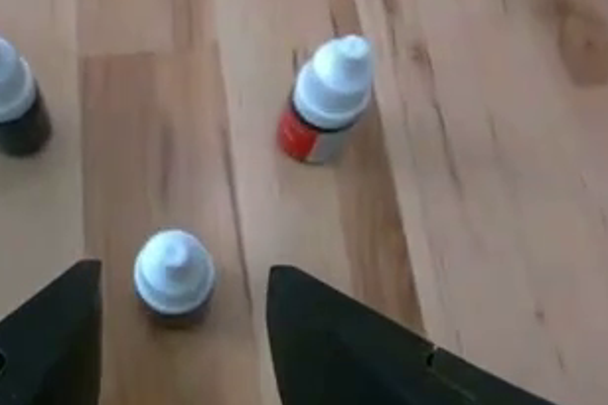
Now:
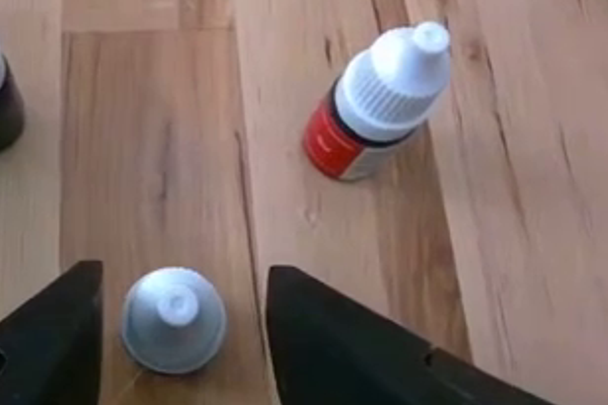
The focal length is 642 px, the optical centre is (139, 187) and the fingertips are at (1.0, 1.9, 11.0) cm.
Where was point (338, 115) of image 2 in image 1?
[296, 110]
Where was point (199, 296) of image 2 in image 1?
[191, 251]
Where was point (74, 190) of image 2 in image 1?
[93, 181]
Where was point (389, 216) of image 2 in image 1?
[348, 190]
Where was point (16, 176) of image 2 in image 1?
[47, 172]
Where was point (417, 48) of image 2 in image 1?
[344, 55]
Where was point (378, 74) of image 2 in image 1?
[319, 76]
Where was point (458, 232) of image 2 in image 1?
[406, 200]
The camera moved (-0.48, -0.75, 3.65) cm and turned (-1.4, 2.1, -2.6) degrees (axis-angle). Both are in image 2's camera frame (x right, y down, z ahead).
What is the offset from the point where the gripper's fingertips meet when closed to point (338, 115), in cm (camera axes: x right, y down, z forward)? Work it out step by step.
Same point in image 1: (296, 110)
Lens distortion: small
Without the rotation = (296, 110) rotated by (1.4, -2.1, 2.6) degrees = (275, 101)
Parallax in x = 275 − 338 = -63 px
Pixels from centre = 275 − 139 = 136 px
Depth = (focal length × move right − pixels from centre × move ahead) ÷ parallax = (642 × (-0.48) − 136 × 3.65) ÷ (-63) = (-308.16 − 496.4) ÷ (-63) = -804.56 ÷ (-63) = 12.8 cm
Right of the camera = (x − centre x) × depth ÷ focal length = (338 − 139) × 12.8 ÷ 642 = 4.0 cm
Down from the camera = (y − centre y) × depth ÷ focal length = (115 − 187) × 12.8 ÷ 642 = -1.4 cm
Offset = (right, down, depth) − fingertips = (4.0, -1.4, 12.8) − (1.0, 1.9, 11.0) = (3.0, -3.3, 1.8) cm
Would the fingertips close on that exact spot? no
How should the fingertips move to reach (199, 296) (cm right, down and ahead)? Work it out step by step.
Same point in image 1: (191, 251)
Lens distortion: small
Without the rotation = (191, 251) rotated by (1.4, -2.1, 2.6) degrees = (165, 237)
Parallax in y = 237 − 296 = -59 px
Pixels from centre = 237 − 187 = 50 px
Depth = (focal length × move down − pixels from centre × move ahead) ÷ parallax = (642 × (-0.75) − 50 × 3.65) ÷ (-59) = (-481.5 − 182.5) ÷ (-59) = -664 ÷ (-59) = 11.3 cm
Right of the camera = (x − centre x) × depth ÷ focal length = (199 − 139) × 11.3 ÷ 642 = 1.1 cm
Down from the camera = (y − centre y) × depth ÷ focal length = (296 − 187) × 11.3 ÷ 642 = 1.9 cm
Offset = (right, down, depth) − fingertips = (1.1, 1.9, 11.3) − (1.0, 1.9, 11.0) = (0.1, 0.0, 0.3) cm
Would the fingertips close on that exact spot? yes
